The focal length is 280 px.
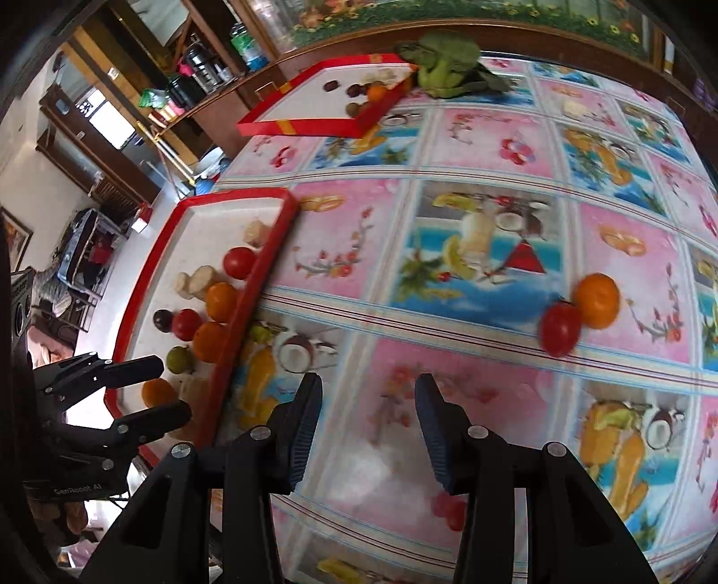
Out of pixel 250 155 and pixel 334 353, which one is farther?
pixel 250 155

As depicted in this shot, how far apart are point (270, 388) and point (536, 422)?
7.43 inches

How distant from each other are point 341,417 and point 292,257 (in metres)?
0.146

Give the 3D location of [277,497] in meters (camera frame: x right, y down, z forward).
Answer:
(-0.065, 0.139, 0.161)

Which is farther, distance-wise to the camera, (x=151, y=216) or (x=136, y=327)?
(x=151, y=216)

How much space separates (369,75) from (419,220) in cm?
34.2

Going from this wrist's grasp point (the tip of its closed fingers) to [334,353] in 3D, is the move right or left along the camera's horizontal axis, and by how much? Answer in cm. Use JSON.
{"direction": "left", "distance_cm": 2.4}

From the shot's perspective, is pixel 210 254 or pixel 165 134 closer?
pixel 210 254

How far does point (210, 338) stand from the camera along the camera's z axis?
0.200 metres

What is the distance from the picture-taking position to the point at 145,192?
2.391 meters

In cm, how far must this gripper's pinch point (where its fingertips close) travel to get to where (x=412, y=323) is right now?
6.9

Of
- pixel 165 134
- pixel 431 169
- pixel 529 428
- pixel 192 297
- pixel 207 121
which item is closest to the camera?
pixel 529 428

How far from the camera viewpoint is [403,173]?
0.792 feet

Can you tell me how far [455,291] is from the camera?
0.184 meters

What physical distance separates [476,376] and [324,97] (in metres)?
0.463

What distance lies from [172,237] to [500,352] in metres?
0.396

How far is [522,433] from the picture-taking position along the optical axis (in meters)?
0.135

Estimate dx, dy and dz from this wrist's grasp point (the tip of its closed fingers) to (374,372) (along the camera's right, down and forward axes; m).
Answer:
(0.004, 0.006, 0.050)

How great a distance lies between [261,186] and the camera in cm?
31.1

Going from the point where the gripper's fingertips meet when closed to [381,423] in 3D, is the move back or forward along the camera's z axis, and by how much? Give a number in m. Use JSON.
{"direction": "forward", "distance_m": 0.036}

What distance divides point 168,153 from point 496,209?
86.37 inches

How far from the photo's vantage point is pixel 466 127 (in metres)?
0.246

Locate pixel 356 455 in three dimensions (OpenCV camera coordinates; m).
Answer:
(-0.006, 0.094, 0.161)

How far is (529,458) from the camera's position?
0.066 metres

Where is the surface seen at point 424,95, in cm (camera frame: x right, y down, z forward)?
(8.3, -30.3, 29.9)

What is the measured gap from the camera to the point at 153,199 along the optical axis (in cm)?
250.7

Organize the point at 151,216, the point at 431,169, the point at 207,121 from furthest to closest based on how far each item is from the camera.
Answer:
the point at 151,216, the point at 207,121, the point at 431,169
